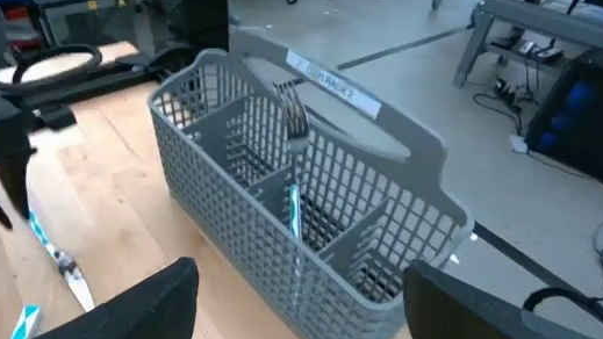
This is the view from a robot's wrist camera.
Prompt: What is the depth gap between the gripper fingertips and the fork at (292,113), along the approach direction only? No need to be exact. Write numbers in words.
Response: Twenty-four centimetres.

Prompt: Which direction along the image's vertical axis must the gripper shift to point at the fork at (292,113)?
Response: Up.

